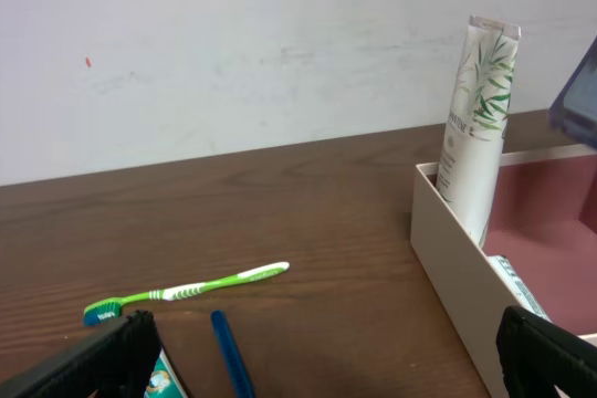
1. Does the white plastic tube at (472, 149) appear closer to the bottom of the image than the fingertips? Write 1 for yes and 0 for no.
0.
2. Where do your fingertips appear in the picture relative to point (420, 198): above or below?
Below.
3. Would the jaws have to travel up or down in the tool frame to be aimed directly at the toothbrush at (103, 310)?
Down.
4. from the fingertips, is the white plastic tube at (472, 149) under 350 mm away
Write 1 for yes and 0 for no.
1
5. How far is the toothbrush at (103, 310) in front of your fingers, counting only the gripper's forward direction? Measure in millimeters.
Approx. 168 mm.
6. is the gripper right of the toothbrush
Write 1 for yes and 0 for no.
1
